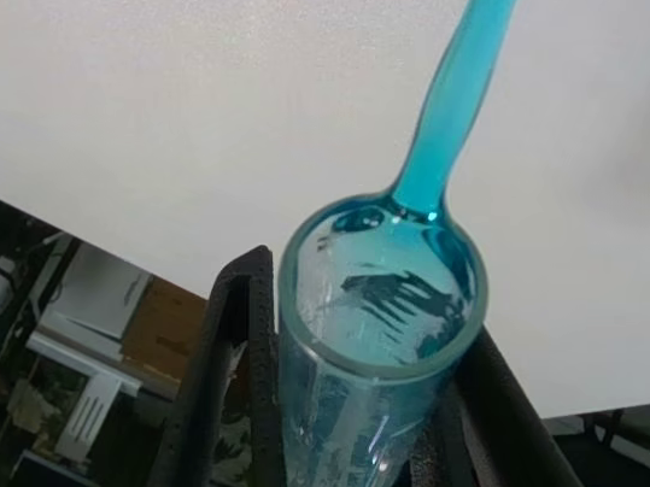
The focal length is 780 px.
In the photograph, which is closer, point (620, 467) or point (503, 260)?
point (503, 260)

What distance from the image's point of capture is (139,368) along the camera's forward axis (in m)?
2.478

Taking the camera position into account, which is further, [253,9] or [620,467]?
[620,467]

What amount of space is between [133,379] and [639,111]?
2733mm

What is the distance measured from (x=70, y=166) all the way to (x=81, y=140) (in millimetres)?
39

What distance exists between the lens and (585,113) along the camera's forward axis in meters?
0.201

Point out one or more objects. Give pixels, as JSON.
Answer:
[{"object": "teal-blue stream", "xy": [470, 58]}]

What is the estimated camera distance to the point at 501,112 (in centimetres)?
21.3

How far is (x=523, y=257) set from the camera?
276 millimetres

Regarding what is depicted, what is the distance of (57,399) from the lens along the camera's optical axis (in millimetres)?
2878

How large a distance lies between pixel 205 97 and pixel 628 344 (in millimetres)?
184

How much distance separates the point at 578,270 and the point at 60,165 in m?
0.240

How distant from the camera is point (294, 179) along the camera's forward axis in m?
0.291

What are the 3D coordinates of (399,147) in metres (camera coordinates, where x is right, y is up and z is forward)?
(0.023, 0.029, 0.248)

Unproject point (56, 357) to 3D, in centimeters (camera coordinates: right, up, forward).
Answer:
(-99.3, -42.0, 278.5)

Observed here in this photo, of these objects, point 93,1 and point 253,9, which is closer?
point 253,9

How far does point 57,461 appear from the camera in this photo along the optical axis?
8.732 ft

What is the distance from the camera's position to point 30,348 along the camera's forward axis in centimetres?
290.0
